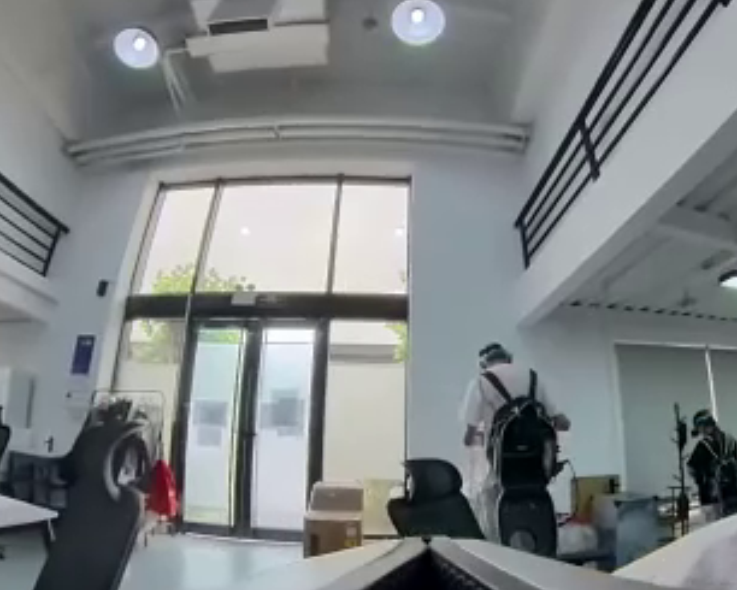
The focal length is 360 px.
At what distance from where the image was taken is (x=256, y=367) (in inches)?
159.53

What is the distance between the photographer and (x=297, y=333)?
4.17m

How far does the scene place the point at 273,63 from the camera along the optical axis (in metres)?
4.11

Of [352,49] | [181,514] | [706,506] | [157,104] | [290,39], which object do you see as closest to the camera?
[706,506]

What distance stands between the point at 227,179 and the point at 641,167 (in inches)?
192.39

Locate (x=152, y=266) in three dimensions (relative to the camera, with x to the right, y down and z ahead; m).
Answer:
(-2.853, -0.447, 4.624)

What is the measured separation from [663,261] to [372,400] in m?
3.26

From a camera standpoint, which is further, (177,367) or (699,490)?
(177,367)

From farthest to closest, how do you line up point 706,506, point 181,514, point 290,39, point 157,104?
point 157,104, point 290,39, point 181,514, point 706,506

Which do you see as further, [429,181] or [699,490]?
[429,181]

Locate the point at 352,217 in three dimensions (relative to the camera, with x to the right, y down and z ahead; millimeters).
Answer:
(-207, -991, 4722)

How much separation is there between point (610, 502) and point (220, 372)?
4431mm

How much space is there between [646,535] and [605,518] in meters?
0.46

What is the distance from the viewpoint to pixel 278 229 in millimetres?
4707

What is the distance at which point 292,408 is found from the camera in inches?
152.22

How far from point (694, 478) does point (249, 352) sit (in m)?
5.03

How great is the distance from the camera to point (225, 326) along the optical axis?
4241 millimetres

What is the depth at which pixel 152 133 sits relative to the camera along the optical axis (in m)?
4.54

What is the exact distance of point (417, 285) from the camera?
4150mm

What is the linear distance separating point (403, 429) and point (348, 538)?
137.5 centimetres

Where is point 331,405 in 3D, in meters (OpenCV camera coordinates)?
(-0.427, 1.203, 3.861)

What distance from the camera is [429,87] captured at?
16.294ft

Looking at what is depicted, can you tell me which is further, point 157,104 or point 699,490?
point 157,104
